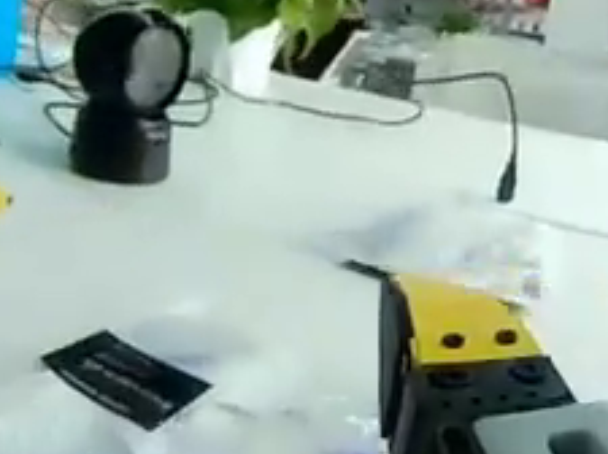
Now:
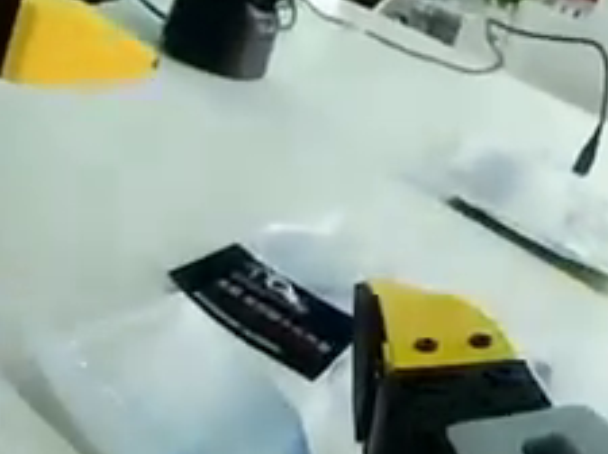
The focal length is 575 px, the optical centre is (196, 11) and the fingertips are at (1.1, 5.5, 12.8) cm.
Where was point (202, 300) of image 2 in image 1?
[67, 376]
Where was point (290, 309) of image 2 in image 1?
[144, 377]
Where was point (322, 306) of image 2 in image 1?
[176, 373]
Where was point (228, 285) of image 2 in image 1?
[92, 363]
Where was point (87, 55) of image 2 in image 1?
out of view
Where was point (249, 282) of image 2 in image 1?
[113, 359]
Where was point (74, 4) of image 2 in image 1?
out of view
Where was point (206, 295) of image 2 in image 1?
[72, 372]
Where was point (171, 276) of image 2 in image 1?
[43, 360]
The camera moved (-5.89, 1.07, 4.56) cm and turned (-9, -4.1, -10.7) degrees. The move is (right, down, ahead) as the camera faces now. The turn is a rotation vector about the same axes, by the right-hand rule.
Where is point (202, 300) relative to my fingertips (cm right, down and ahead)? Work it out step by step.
Match in image 1: (67, 376)
Lens distortion: too large to triangulate
Depth by eye ≈ 15.3 cm
Right of the camera ≈ 0.2 cm
Down from the camera ≈ 8.5 cm
Offset = (right, down, depth) - fingertips = (0.2, 8.5, 15.3) - (1.1, 5.5, 12.8) = (-0.9, 3.0, 2.5) cm
If I closed now, would that point be between the fingertips? no
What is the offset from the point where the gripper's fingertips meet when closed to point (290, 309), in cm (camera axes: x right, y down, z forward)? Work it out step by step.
Match in image 1: (144, 377)
Lens distortion: too large to triangulate
Depth by eye ≈ 16.0 cm
Right of the camera ≈ 2.9 cm
Down from the camera ≈ 9.3 cm
Offset = (right, down, depth) - fingertips = (2.9, 9.3, 16.0) - (1.1, 5.5, 12.8) = (1.8, 3.8, 3.2) cm
If I closed now, would that point be between the fingertips? no
